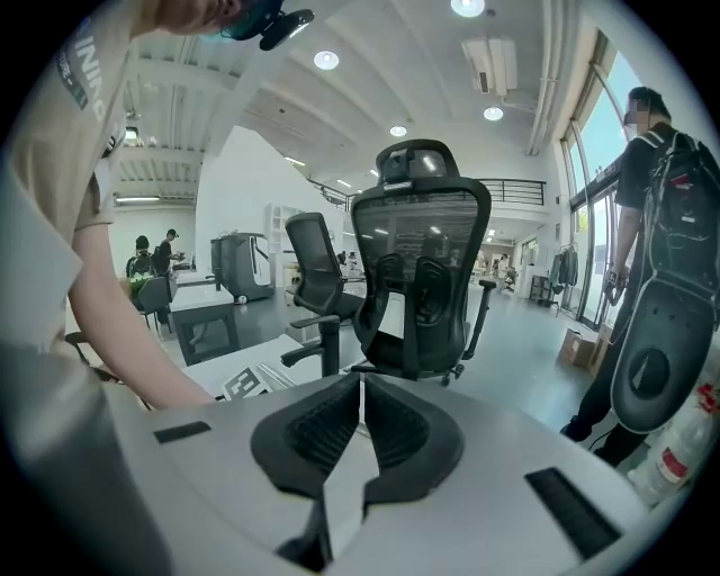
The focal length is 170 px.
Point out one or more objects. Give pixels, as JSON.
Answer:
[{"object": "backpack", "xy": [664, 225]}]

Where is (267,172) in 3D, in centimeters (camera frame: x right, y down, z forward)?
(-210.3, -259.8, 302.1)

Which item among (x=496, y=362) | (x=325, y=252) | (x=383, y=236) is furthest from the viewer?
(x=496, y=362)

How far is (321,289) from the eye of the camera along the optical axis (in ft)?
3.351

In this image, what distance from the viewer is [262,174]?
2.941m

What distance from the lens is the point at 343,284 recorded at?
92.0 centimetres

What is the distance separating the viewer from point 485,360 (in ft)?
4.406

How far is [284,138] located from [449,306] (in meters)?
6.931

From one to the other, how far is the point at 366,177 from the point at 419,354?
295.50 inches

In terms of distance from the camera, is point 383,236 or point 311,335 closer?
point 383,236

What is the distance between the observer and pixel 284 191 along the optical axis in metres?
3.507

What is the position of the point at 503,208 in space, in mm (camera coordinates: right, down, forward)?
(4028, -2338, 3761)

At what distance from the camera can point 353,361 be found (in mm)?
1250

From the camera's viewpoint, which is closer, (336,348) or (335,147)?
(336,348)

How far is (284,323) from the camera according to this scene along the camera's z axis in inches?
70.45

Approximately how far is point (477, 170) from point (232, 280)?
6.771 metres

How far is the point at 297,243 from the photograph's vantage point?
1063 millimetres

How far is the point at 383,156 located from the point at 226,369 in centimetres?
84.0
